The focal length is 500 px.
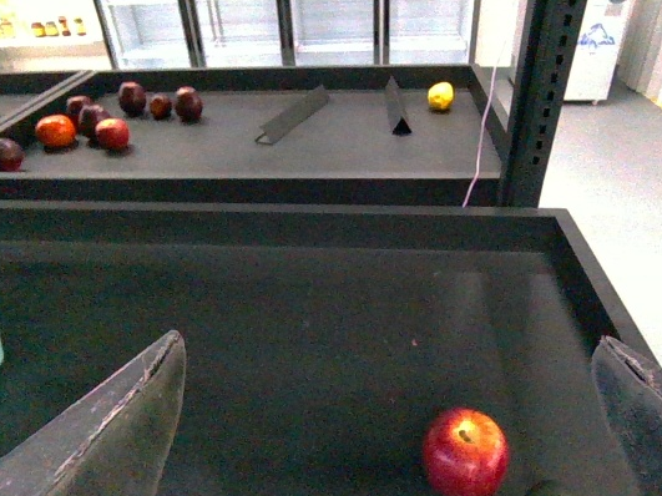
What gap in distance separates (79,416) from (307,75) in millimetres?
1519

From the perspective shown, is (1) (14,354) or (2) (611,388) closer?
(2) (611,388)

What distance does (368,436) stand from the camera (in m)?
0.532

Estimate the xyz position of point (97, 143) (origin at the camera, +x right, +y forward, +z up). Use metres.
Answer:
(-0.568, 1.221, 0.254)

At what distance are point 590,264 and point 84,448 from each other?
70.2 centimetres

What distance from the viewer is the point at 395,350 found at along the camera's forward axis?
63.7 centimetres

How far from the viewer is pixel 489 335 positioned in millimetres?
653

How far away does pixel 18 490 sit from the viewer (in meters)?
0.062

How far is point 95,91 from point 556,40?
1340mm

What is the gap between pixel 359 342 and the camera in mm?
652

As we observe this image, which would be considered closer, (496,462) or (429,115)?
(496,462)

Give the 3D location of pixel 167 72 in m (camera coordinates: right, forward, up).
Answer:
(-0.498, 1.521, 0.536)

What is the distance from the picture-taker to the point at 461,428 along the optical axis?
458mm

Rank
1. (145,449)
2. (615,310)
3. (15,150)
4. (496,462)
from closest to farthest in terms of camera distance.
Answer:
(145,449) < (496,462) < (615,310) < (15,150)

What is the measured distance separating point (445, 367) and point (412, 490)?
6.67 inches

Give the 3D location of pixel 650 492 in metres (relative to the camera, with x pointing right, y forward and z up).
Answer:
(0.055, 0.083, -0.042)

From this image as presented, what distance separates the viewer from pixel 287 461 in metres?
0.515

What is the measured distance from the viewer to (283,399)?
1.905 ft

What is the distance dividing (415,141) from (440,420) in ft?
2.666

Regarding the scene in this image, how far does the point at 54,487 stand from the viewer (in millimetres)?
64

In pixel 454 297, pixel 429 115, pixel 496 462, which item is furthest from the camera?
pixel 429 115

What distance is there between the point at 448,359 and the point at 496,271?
0.208 meters

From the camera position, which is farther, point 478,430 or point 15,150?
point 15,150
